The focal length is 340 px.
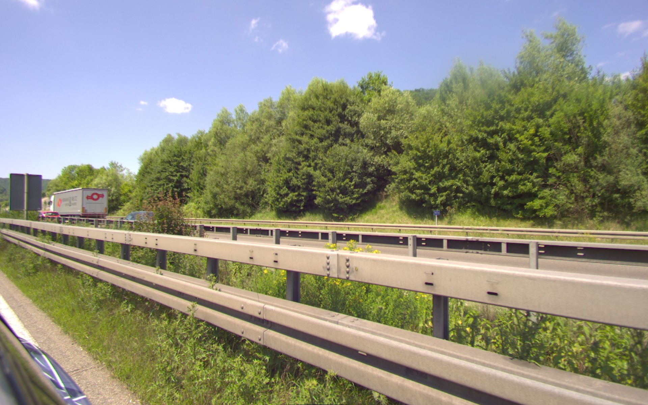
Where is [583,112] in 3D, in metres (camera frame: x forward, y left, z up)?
(19.04, -14.94, 4.87)

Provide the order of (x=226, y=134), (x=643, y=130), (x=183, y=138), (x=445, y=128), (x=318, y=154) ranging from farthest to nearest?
(x=183, y=138) → (x=226, y=134) → (x=318, y=154) → (x=445, y=128) → (x=643, y=130)

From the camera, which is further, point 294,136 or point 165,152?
point 165,152

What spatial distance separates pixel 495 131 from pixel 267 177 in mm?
23487

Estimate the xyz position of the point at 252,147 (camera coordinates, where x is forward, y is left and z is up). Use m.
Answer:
(38.97, 7.64, 6.05)

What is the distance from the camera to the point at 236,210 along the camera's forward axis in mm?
39293

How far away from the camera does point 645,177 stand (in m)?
16.2

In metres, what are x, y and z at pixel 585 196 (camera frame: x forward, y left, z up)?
(19.62, -15.52, 0.27)

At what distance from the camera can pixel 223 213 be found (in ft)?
135

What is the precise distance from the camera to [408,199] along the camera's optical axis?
25.5 m

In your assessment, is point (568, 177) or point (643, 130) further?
point (568, 177)

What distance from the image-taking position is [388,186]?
29.3m

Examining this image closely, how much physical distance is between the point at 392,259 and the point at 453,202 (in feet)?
50.5

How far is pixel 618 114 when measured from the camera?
17.6 m

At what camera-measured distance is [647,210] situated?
17.3 m

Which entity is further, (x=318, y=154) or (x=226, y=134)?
(x=226, y=134)

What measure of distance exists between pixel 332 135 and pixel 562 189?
1873 centimetres

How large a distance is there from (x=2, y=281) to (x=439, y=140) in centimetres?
2457

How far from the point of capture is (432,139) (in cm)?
2539

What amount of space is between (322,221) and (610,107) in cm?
2040

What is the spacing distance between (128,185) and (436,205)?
73163mm

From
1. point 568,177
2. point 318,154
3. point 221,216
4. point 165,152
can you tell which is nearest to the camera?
point 568,177

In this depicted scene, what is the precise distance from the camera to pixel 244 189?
37.9 meters
